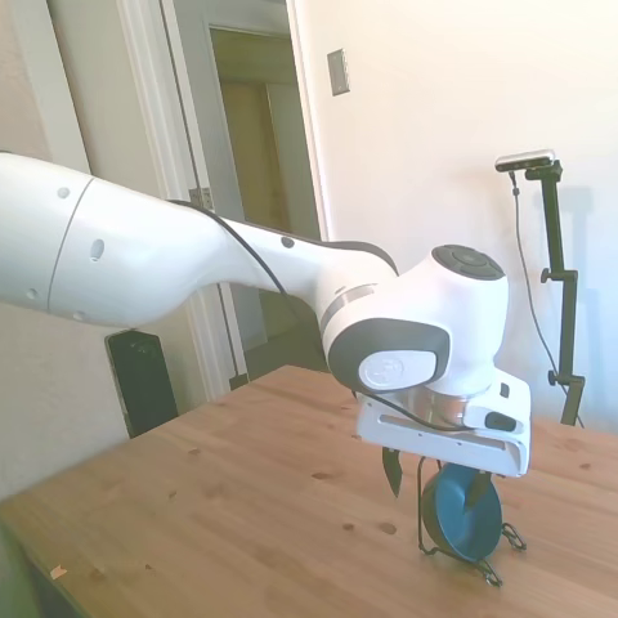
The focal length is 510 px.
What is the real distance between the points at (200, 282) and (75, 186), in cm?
12.2
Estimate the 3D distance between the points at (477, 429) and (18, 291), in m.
0.422
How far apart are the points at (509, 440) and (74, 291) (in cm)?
42.9
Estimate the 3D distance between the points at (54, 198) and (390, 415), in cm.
38.5
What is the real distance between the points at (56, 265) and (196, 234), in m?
0.102
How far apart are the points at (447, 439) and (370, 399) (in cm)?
9.6
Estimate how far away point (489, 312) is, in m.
0.452
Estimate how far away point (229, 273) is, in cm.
49.0
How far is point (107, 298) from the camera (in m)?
0.359
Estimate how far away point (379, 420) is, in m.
0.578
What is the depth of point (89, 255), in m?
0.344
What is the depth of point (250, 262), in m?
0.494
